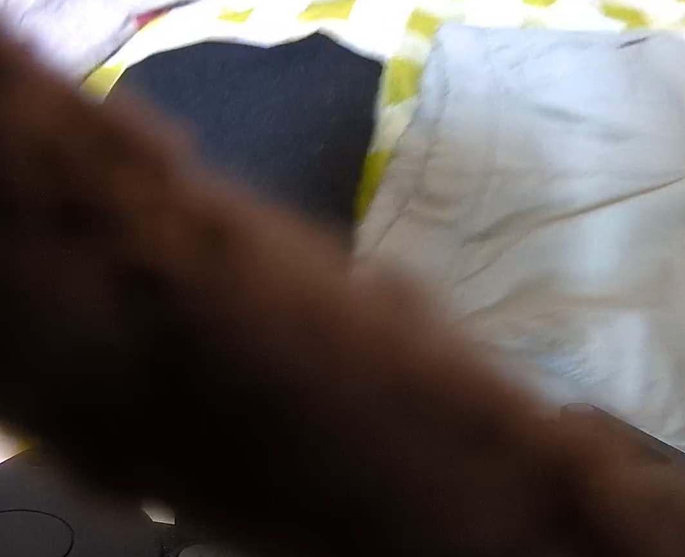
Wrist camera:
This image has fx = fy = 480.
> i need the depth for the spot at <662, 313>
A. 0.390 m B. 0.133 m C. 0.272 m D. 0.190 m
D. 0.190 m
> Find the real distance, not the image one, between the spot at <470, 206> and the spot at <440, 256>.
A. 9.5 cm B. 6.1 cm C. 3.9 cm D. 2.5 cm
C. 3.9 cm
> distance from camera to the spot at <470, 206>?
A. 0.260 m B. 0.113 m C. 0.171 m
A. 0.260 m
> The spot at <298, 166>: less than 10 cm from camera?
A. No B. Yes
A. No
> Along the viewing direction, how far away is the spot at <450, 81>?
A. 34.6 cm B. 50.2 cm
A. 34.6 cm
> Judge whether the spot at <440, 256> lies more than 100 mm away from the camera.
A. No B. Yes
B. Yes
